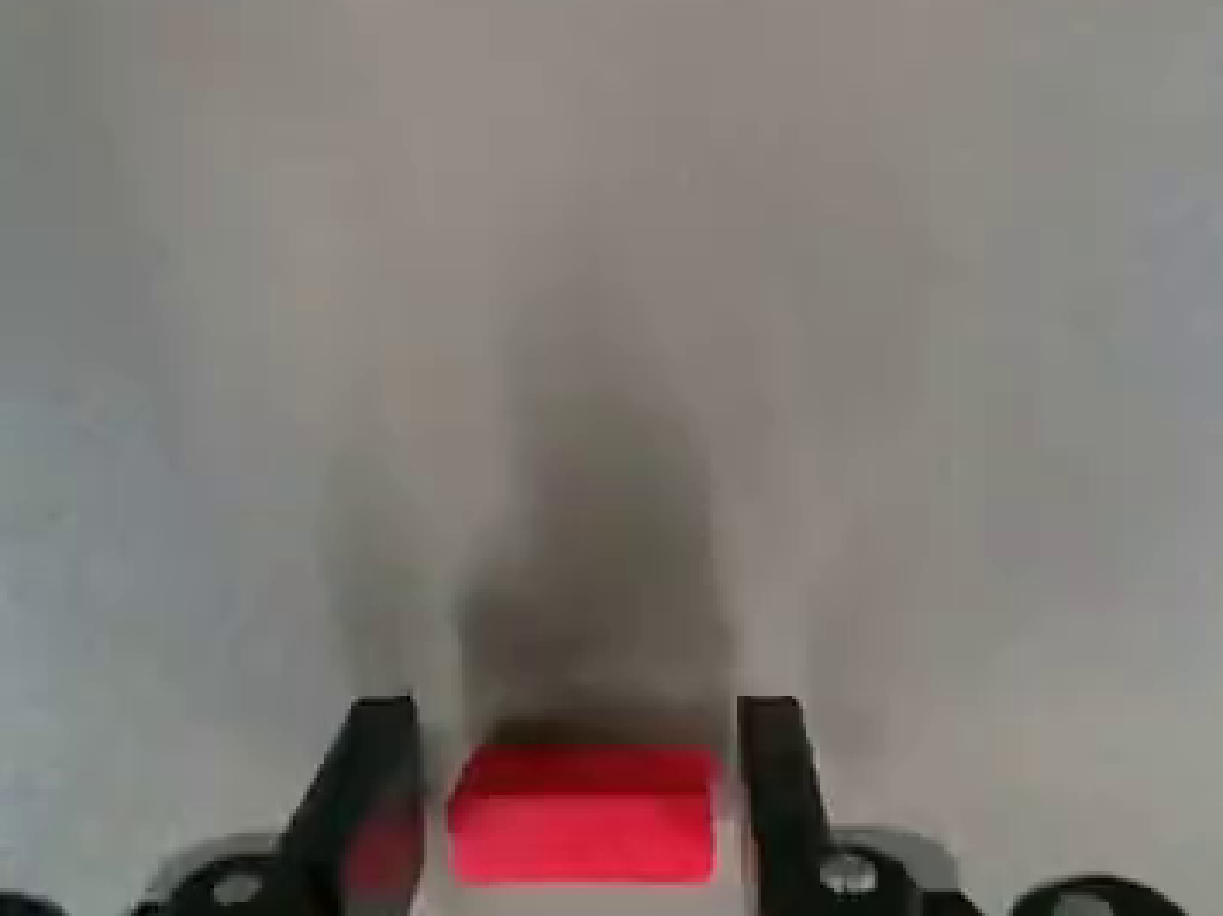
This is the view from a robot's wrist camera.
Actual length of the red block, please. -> Roughly 1.2 inches
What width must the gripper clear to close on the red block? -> Roughly 0.6 inches
